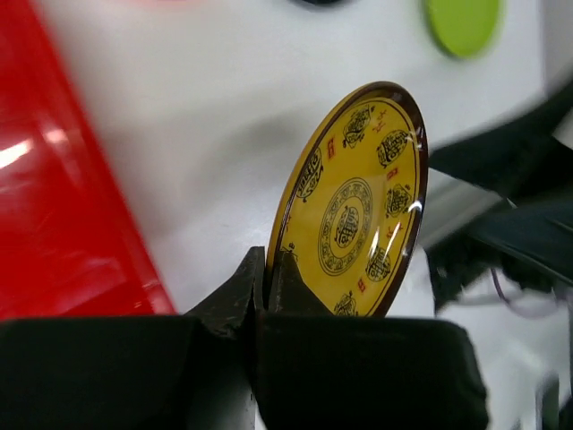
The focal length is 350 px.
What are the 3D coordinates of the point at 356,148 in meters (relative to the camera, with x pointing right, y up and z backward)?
(0.035, 0.035, -0.176)

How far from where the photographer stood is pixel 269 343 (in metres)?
0.033

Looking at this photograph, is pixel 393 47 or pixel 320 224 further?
pixel 393 47

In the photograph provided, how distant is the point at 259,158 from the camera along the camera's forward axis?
336mm

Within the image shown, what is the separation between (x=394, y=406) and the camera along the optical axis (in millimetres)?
29

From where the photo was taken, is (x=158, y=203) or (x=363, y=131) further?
(x=158, y=203)

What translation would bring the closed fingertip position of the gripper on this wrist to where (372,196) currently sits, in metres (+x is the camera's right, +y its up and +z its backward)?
(0.055, 0.029, -0.050)

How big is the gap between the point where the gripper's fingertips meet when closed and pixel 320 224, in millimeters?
34

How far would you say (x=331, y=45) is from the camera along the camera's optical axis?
1.175 ft

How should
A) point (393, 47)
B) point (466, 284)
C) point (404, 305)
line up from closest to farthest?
point (393, 47), point (404, 305), point (466, 284)

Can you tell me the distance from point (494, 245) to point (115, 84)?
0.279 meters

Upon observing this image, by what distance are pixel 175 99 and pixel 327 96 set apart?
0.511 feet

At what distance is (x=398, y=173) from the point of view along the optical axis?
0.675 feet

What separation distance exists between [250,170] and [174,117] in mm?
82

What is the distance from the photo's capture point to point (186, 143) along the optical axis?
0.985 ft

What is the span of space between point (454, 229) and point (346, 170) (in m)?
0.392

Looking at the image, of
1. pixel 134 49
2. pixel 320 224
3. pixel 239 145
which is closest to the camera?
pixel 320 224

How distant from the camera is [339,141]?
16.2 cm

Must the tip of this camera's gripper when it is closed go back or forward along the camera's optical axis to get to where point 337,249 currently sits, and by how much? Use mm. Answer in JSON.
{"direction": "forward", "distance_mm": 38}

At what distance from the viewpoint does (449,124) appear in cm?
47.0

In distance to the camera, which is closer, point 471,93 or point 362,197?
point 362,197

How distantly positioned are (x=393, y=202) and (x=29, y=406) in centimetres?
20.2

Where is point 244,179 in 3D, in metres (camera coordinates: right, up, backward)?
(-0.039, 0.036, -0.332)

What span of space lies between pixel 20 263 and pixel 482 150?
33.8 centimetres

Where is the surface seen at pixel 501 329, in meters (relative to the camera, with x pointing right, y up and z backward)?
(0.382, -0.197, -0.617)

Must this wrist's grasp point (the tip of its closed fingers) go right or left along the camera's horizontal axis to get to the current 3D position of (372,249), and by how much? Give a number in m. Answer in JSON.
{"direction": "right", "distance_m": 0.058}

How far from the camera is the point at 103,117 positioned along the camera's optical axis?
266 mm
